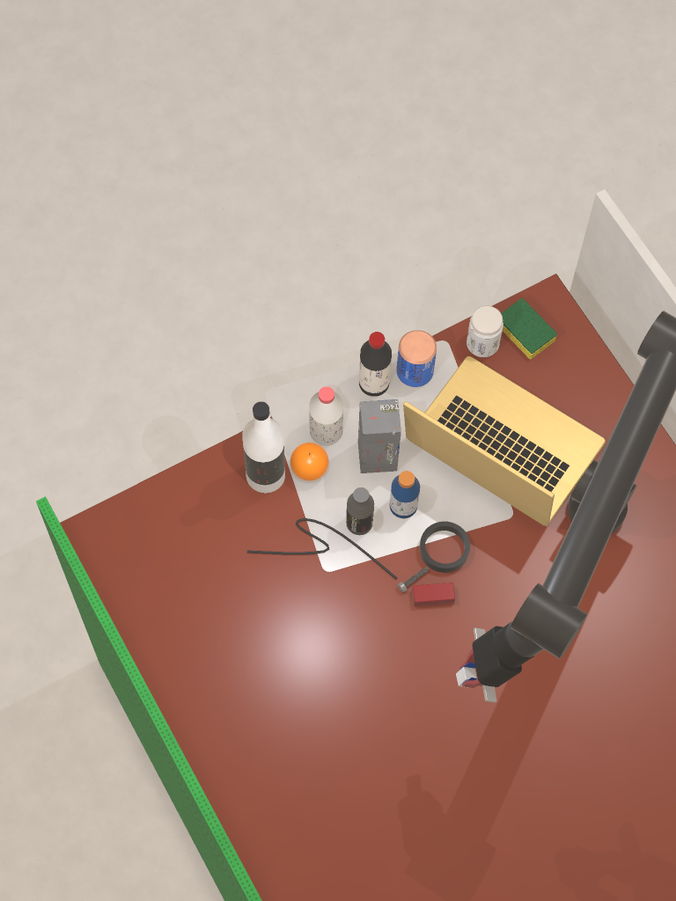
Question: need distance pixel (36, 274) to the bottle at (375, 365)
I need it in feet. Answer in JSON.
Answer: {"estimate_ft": 5.1}

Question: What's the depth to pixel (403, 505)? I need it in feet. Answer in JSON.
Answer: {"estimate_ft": 10.9}

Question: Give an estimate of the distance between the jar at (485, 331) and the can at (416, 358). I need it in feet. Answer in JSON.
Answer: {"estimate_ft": 0.5}

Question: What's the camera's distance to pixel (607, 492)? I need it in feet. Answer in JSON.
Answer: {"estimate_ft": 9.3}

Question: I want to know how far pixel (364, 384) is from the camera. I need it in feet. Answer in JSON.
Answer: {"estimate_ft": 11.3}

